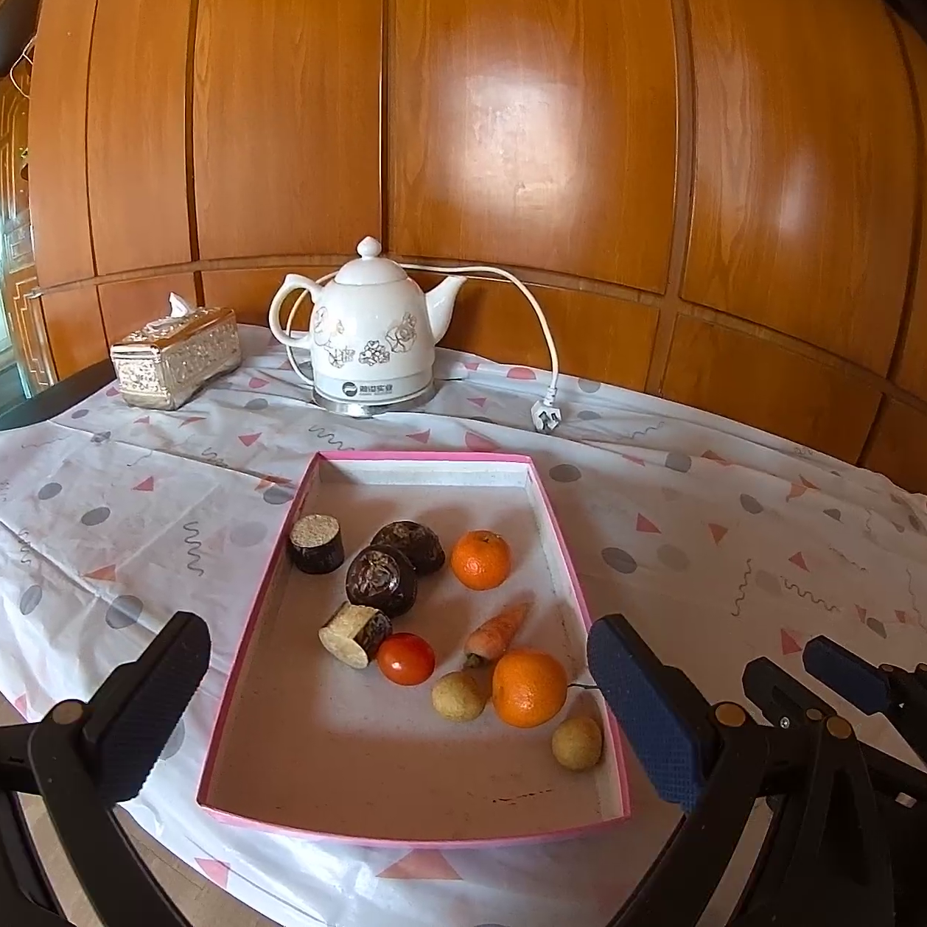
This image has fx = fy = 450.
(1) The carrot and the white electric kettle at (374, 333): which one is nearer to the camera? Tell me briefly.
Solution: The carrot, I think.
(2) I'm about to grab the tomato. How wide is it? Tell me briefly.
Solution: About 3.0 cm.
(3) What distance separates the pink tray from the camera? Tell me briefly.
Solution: 19.7 cm.
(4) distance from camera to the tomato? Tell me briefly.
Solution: Close to 22.1 cm.
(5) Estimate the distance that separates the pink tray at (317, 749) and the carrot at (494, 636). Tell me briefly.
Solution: Straight line: 11.2 cm.
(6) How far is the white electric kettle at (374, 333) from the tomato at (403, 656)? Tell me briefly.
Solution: Somewhere around 35.0 cm.
